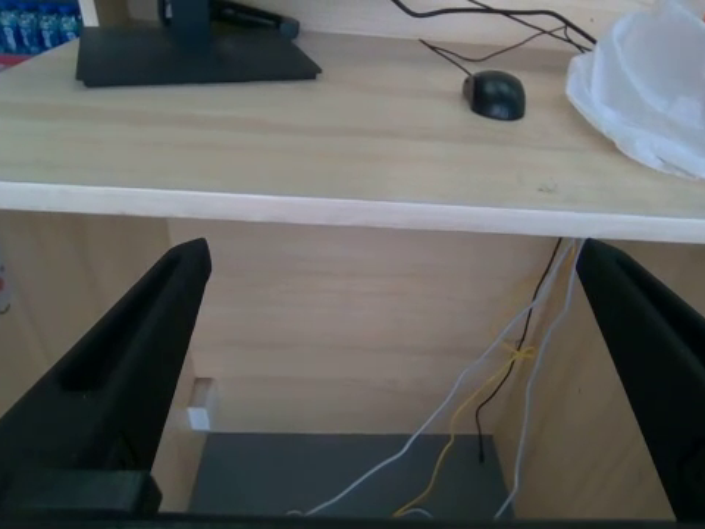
**Could you figure out which of pixel [657, 122] and pixel [633, 287] is farther away? Answer in a sentence.**
Of pixel [657, 122] and pixel [633, 287], the one sitting further away is pixel [657, 122].

**farther from camera: pixel [263, 350] or the spot at [688, 96]? Answer in a sentence.**
Comparing pixel [263, 350] with the spot at [688, 96], the object at greater depth is pixel [263, 350].

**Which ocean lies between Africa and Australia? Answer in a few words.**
The Indian Ocean

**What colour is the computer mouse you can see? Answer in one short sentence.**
The computer mouse is black.

**The black mouse at [495, 96] is how far from the camera? Answer in a sentence.**
The distance from the camera to the black mouse at [495, 96] comes out to 441 mm.

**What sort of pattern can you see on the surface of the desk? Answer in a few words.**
A pale wood grain

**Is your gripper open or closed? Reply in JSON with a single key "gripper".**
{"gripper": "open"}

**Out of pixel [340, 50] and pixel [68, 115], which one is the farther away? Answer in a sentence.**
Given pixel [340, 50] and pixel [68, 115], the farther one from the lens is pixel [340, 50].

